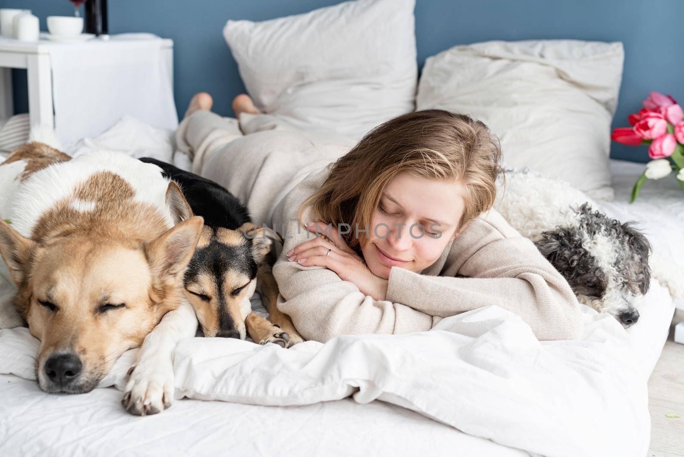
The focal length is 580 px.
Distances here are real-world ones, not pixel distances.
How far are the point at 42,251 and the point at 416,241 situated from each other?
0.96 meters

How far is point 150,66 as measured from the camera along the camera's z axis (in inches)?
162

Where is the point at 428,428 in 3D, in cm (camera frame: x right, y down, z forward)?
(17, 40, 115)

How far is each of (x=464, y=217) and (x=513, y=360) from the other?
570mm

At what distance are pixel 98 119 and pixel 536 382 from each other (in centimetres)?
332

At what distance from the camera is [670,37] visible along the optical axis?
3155mm

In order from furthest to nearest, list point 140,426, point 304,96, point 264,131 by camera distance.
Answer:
point 304,96 → point 264,131 → point 140,426

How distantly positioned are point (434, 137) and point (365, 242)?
377mm

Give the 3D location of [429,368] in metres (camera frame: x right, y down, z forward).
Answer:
(0.18, 0.29, 1.20)

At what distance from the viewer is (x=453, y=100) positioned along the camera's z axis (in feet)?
10.5

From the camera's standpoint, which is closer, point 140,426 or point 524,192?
point 140,426

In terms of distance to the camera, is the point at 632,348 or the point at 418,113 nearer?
the point at 632,348

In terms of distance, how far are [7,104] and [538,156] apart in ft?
13.0

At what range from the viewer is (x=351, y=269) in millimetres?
1717

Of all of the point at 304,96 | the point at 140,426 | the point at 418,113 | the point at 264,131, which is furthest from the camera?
the point at 304,96

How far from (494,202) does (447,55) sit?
5.48ft

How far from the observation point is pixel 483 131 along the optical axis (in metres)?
1.87

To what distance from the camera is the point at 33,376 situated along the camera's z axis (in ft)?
4.16

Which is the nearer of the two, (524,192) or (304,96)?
(524,192)

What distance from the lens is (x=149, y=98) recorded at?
413cm

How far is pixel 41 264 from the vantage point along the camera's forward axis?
1.32 metres

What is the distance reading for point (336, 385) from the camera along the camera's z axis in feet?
3.85

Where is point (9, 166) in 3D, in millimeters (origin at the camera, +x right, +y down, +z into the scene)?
(-1125, -210, 1952)
